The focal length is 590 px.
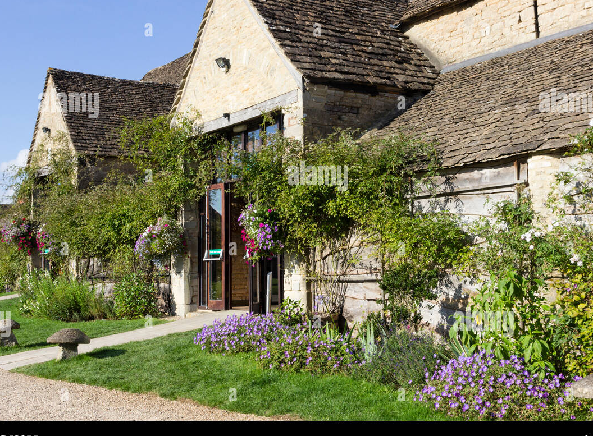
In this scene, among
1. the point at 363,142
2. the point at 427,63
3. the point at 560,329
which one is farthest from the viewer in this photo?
the point at 427,63

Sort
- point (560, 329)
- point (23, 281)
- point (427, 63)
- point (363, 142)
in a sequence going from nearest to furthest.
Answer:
1. point (560, 329)
2. point (363, 142)
3. point (427, 63)
4. point (23, 281)

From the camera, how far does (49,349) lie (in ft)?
32.8

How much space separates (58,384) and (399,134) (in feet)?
18.8

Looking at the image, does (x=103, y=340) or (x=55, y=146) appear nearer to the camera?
(x=103, y=340)

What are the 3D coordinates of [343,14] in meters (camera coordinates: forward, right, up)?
(11.87, 0.96, 4.14)

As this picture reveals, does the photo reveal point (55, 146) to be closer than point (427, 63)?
No

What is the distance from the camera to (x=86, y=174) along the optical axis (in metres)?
17.1

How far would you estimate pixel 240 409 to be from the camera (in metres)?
5.99

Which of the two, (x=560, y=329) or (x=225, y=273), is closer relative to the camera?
(x=560, y=329)

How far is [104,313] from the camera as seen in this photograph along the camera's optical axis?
1313 centimetres

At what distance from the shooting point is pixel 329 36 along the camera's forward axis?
10.9 m

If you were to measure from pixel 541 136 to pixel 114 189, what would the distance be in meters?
11.3

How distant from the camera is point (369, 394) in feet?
20.2

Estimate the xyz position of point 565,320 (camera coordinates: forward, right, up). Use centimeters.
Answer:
(573, 264, -101)

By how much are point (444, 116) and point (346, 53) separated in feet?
8.15

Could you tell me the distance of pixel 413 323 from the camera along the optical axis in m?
8.05

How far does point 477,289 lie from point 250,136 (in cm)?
628

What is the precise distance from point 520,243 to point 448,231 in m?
1.14

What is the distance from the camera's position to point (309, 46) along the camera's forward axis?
1035cm

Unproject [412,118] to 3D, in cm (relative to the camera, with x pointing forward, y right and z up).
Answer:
(988, 197, 169)

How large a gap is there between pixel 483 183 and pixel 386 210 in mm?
1358

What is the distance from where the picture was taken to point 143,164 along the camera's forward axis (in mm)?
13948
